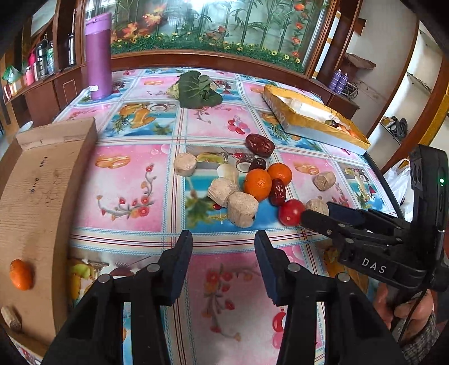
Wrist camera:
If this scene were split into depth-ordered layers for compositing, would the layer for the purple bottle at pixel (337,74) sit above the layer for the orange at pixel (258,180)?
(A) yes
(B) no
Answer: (B)
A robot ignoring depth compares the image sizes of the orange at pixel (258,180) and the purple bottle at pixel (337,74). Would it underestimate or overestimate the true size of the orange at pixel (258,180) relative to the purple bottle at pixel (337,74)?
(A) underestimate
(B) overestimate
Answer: (B)
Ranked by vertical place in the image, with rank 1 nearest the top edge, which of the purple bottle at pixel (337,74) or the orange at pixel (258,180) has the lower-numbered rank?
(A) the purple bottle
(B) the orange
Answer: (A)
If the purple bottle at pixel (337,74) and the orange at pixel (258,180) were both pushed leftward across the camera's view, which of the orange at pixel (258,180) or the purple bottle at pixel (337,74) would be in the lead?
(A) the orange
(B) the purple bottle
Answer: (A)
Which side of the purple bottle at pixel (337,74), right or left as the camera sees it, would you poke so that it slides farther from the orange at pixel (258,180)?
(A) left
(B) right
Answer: (A)
